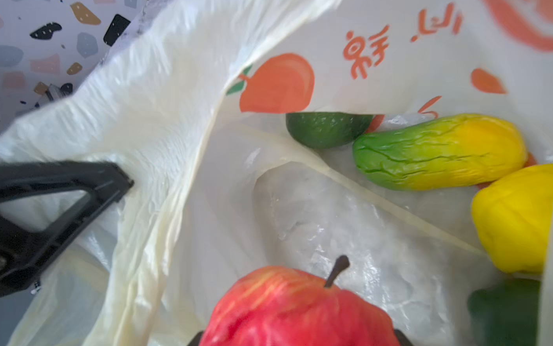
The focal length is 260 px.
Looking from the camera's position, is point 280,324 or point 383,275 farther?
point 383,275

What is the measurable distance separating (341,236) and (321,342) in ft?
0.593

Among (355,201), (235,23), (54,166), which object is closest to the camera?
(235,23)

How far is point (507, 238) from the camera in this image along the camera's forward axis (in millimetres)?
153

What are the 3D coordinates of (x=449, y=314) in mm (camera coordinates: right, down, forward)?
(136, 103, 187)

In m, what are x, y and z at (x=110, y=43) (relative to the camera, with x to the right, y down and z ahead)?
(-0.302, -0.221, 0.534)

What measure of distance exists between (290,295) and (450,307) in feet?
0.609

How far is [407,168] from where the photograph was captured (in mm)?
198

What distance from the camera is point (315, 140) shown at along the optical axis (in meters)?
0.235

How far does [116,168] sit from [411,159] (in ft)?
0.622

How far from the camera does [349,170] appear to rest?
253 millimetres

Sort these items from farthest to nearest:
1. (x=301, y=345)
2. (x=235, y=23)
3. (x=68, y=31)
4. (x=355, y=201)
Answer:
(x=68, y=31) → (x=355, y=201) → (x=235, y=23) → (x=301, y=345)

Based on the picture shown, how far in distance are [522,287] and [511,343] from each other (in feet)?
0.107

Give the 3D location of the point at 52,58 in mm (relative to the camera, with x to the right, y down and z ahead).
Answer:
(-377, -179, 498)

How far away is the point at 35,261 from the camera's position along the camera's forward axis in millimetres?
135

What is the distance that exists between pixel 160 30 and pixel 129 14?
529mm

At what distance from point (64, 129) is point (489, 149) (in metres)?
0.240

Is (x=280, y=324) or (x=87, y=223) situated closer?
(x=280, y=324)

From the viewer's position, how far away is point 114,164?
0.403 ft

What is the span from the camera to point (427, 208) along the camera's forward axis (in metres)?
0.215

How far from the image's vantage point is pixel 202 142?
0.112 m

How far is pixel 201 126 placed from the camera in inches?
4.45

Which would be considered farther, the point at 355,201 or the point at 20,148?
the point at 355,201
